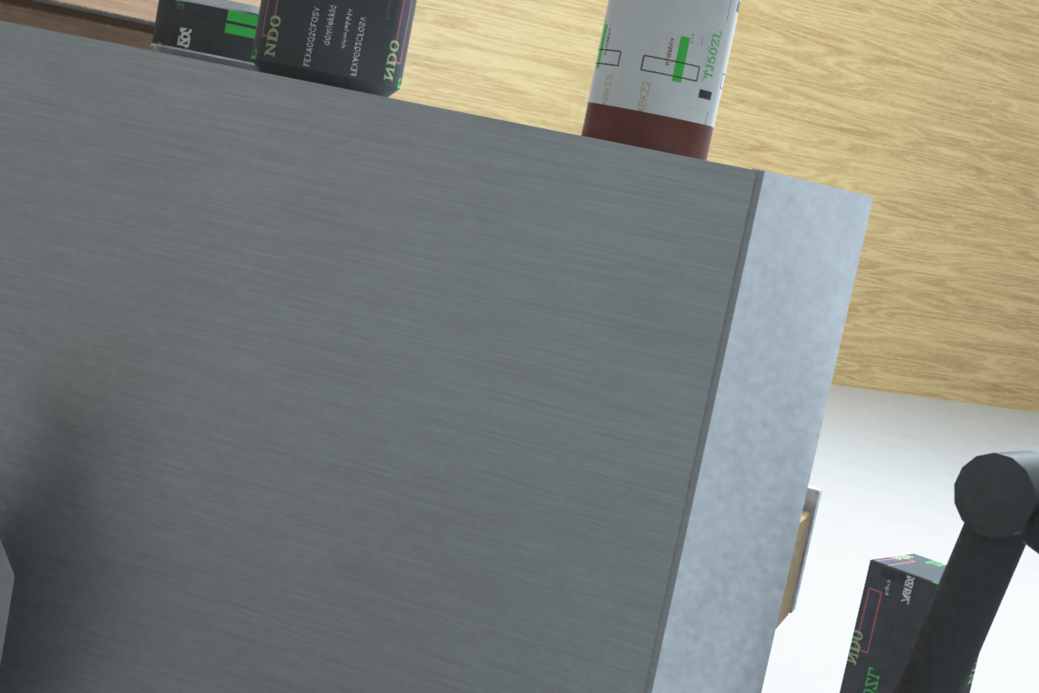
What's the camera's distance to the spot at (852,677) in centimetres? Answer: 127.8 cm
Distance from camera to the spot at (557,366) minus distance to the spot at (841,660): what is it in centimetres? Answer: -103.4 cm
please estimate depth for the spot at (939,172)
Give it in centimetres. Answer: 420.0 cm
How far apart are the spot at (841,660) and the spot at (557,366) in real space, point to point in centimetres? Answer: 112.9 cm
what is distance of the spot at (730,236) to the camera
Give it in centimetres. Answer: 64.3 cm
